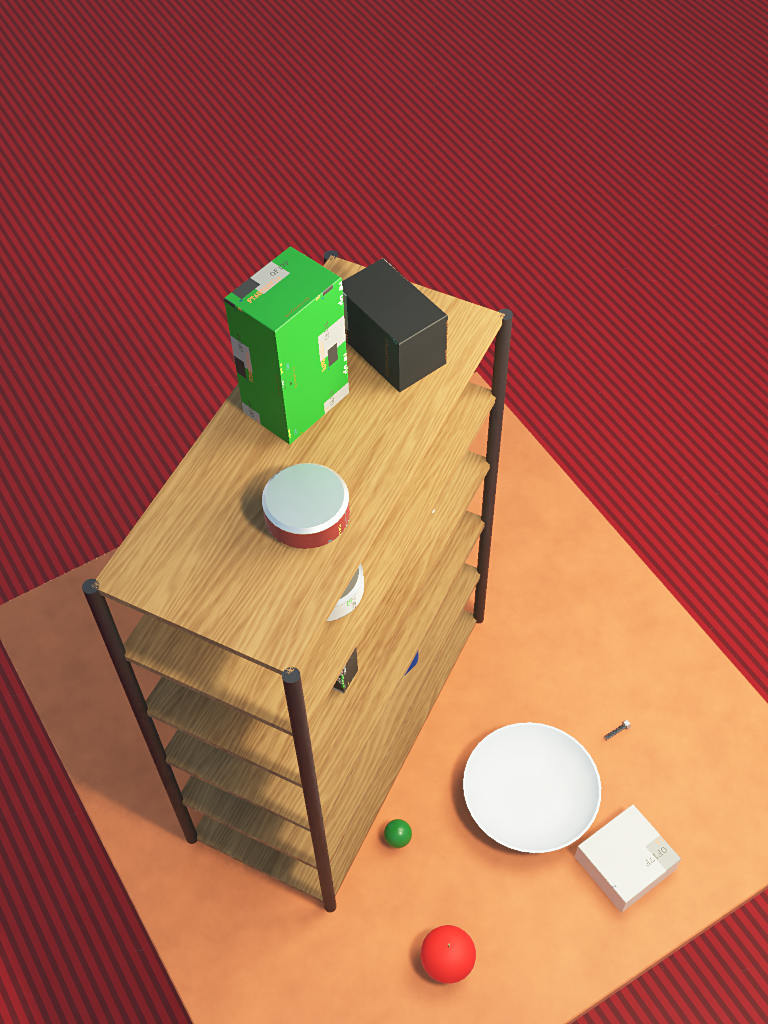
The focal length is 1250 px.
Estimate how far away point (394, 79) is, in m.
3.763
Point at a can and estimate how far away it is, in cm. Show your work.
Location: (306, 506)
Opposite edges: (262, 506), (349, 506)
Apparent span = 349 - 262 = 87 px
Actual span ≈ 8.4 cm
Distance from the camera = focal length * actual span / apparent span = 1250 * 8.4 / 87 = 120.7 cm
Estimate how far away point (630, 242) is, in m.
3.348
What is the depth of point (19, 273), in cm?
332.3
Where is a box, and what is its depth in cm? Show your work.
Location: (393, 325)
Opposite edges: (345, 279), (438, 368)
Apparent span = sqrt((438 - 345)^2 + (368 - 279)^2) = 129 px
Actual span ≈ 13.7 cm
Distance from the camera = focal length * actual span / apparent span = 1250 * 13.7 / 129 = 132.8 cm
